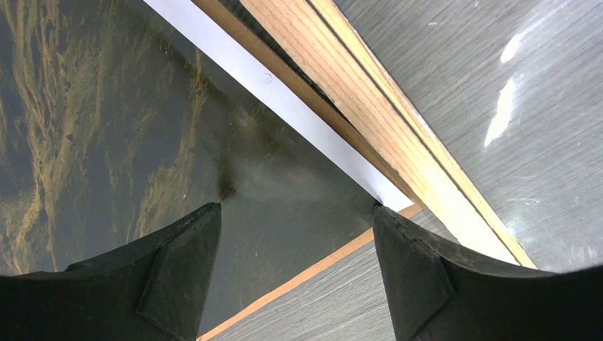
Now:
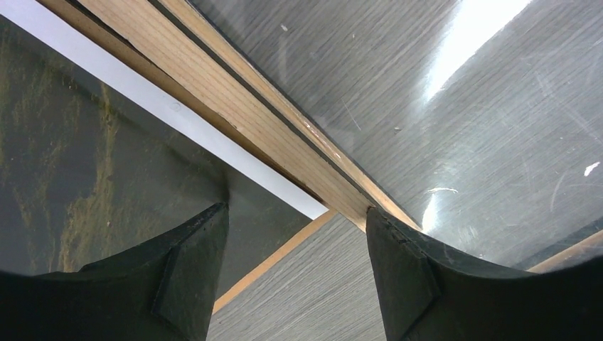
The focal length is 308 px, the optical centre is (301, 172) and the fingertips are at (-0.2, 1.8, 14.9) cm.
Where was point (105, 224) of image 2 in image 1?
[181, 197]
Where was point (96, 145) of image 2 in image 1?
[183, 114]
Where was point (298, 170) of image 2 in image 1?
[393, 156]
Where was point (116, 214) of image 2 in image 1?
[192, 188]
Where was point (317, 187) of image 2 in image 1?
[410, 177]
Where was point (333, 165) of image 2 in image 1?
[433, 154]
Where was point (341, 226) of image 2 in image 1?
[426, 222]
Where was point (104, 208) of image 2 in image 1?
[183, 180]
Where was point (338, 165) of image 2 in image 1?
[437, 155]
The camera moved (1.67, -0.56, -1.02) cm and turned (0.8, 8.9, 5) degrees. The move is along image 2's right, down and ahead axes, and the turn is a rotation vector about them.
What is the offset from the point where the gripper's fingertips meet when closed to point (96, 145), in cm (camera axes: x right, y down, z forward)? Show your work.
Same point in image 1: (183, 114)
Lens distortion: small
Corrected for the turn = (183, 114) rotated by (-0.8, -8.9, -5) degrees = (120, 128)
Parallax in x = 120 - 96 = 24 px
Pixels from centre = 120 - 301 = -181 px
Depth = (focal length * move right - pixels from centre * move ahead) / parallax = (308 * 1.67 - (-181) * (-1.02)) / 24 = (514.36 - 184.62) / 24 = 329.74 / 24 = 13.7 cm
Right of the camera = (x - centre x) * depth / focal length = (96 - 301) * 13.7 / 308 = -9.1 cm
Down from the camera = (y - centre y) * depth / focal length = (145 - 172) * 13.7 / 308 = -1.2 cm
Offset = (right, down, depth) - fingertips = (-9.1, -1.2, 13.7) - (-0.2, 1.8, 14.9) = (-8.9, -3.0, -1.2) cm
Between the fingers? no
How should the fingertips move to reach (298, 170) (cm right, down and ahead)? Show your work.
Same point in image 1: (393, 156)
Lens distortion: small
Corrected for the turn = (393, 156) rotated by (-0.8, -8.9, -5) degrees = (341, 155)
Parallax in x = 341 - 298 = 43 px
Pixels from centre = 341 - 301 = 40 px
Depth = (focal length * move right - pixels from centre * move ahead) / parallax = (308 * 1.67 - 40 * (-1.02)) / 43 = (514.36 - (-40.8)) / 43 = 555.16 / 43 = 12.9 cm
Right of the camera = (x - centre x) * depth / focal length = (298 - 301) * 12.9 / 308 = -0.1 cm
Down from the camera = (y - centre y) * depth / focal length = (170 - 172) * 12.9 / 308 = -0.1 cm
Offset = (right, down, depth) - fingertips = (-0.1, -0.1, 12.9) - (-0.2, 1.8, 14.9) = (0.1, -1.9, -2.0) cm
Between the fingers? no
